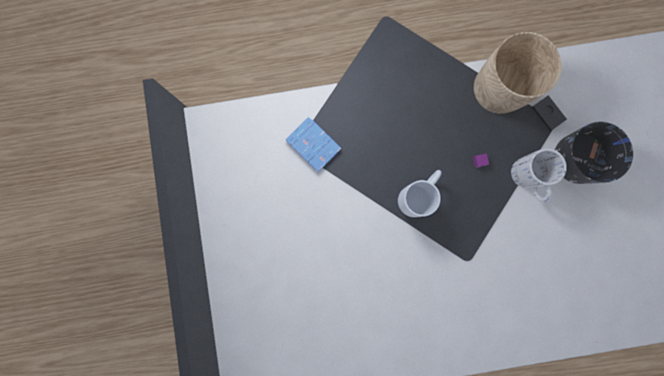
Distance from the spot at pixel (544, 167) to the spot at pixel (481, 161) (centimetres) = 13
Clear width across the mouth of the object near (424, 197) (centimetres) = 7
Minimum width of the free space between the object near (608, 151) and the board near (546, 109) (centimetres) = 3
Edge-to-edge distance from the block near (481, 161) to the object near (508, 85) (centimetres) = 10
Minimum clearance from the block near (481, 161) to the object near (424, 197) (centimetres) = 9
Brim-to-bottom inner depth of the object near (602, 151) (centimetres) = 8
